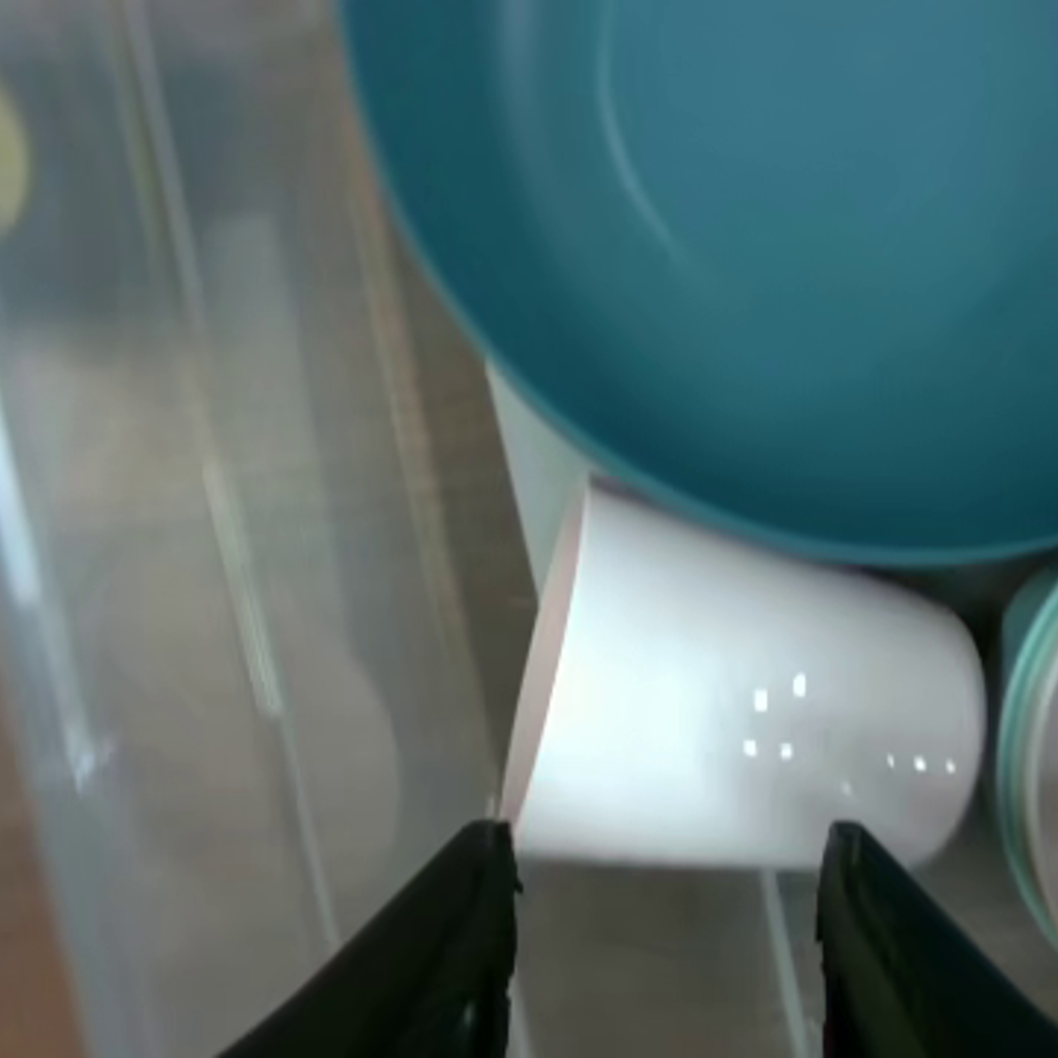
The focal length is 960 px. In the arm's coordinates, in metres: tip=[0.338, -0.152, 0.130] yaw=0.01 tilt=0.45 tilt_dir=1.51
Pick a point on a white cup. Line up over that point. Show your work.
White cup: pixel (753, 703)
Going straight down, the gripper lands at: (656, 731)
Error right in the image ≈ 0.017 m
Error up in the image ≈ 0.004 m
Image right, in the arm's axes = (cos(yaw), sin(yaw)) = (cos(0.01), sin(0.01)) = (1.000, 0.010)
Image up, in the arm's axes = (-sin(yaw), cos(yaw)) = (-0.010, 1.000)
Move = error right · image right + error up · image up = 0.017 · (1.000, 0.010) + 0.004 · (-0.010, 1.000) = (0.017, 0.004) m
Target = tip + move = (0.338, -0.152) + (0.017, 0.004) = (0.355, -0.148) m
Distance to move = √(0.017² + 0.004²) = 0.017 m
Already lined up (within 0.02 m)? 0.017 < 0.02, so yes
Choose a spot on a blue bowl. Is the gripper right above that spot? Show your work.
Blue bowl: pixel (918, 265)
Going straight down, the gripper lands at: (656, 731)
Error right in the image ≈ 0.060 m
Error up in the image ≈ 0.094 m
Image right, in the arm's axes = (cos(yaw), sin(yaw)) = (cos(0.01), sin(0.01)) = (1.000, 0.010)
Image up, in the arm's axes = (-sin(yaw), cos(yaw)) = (-0.010, 1.000)
Move = error right · image right + error up · image up = 0.060 · (1.000, 0.010) + 0.094 · (-0.010, 1.000) = (0.059, 0.095) m
Target = tip + move = (0.338, -0.152) + (0.059, 0.095) = (0.397, -0.057) m
Distance to move = √(0.059² + 0.095²) = 0.112 m
Lined up (within 0.02 m)? 0.112 ≥ 0.02, so no
